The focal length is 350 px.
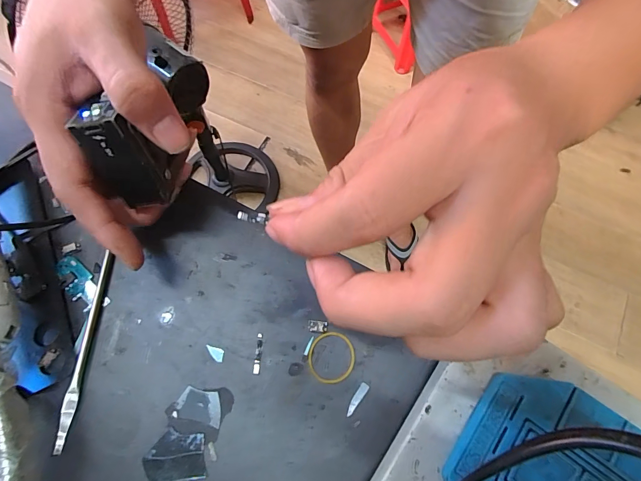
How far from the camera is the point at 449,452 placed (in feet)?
0.556

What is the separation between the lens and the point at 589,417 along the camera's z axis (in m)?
0.165

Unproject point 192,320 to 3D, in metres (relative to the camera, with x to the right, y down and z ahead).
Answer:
(-0.080, 0.050, 0.219)

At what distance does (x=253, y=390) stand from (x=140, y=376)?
67 mm

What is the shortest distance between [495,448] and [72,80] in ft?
0.891

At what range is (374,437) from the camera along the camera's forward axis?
194 millimetres

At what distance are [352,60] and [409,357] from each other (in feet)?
2.115

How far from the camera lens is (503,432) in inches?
6.44

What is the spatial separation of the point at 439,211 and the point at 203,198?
0.184 meters

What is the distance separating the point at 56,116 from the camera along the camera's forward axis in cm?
17.7

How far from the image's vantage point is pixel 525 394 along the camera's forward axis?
0.555 ft

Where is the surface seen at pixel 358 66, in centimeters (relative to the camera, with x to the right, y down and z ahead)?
(7.7, -35.0, 70.6)

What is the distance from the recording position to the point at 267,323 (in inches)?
8.57

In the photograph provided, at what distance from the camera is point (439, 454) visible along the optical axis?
0.170 m

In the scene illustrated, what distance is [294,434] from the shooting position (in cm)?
19.6

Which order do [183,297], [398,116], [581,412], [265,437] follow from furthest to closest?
[183,297]
[265,437]
[581,412]
[398,116]

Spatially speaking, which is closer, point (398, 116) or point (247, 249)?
point (398, 116)

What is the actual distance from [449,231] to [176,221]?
7.72 inches

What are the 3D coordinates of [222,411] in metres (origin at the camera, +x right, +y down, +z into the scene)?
(-0.056, 0.097, 0.199)

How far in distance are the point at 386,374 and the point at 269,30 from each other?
62.67 inches

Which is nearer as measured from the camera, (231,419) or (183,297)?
(231,419)

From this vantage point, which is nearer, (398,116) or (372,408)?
(398,116)

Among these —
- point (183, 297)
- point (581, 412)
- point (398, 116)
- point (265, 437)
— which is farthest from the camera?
point (183, 297)
